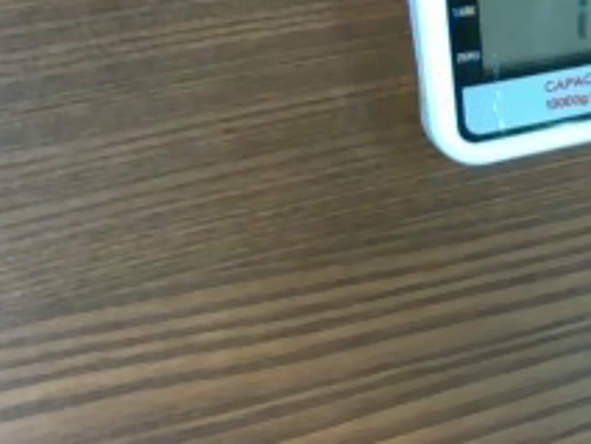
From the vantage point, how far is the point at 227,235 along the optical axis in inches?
8.84

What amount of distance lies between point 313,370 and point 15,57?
0.10m

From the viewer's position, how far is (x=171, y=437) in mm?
236

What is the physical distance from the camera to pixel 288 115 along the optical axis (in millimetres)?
219

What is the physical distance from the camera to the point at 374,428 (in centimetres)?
24.5

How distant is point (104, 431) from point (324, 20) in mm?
111

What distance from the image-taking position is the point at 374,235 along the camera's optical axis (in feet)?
0.75

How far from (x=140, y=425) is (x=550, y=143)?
12.1 cm

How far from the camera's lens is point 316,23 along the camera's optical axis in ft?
0.70

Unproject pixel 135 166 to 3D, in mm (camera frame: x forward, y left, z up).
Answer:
(217, 34, 13)

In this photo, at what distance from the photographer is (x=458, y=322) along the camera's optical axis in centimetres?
24.0

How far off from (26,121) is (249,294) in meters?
0.06

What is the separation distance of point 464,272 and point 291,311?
0.149ft

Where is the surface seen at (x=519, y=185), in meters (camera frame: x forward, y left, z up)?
(0.232, -0.059, 0.009)

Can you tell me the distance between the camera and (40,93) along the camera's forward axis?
0.21 metres

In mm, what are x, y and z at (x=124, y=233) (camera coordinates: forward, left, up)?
(221, 37, -2)

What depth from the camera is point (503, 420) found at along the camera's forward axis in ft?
0.82
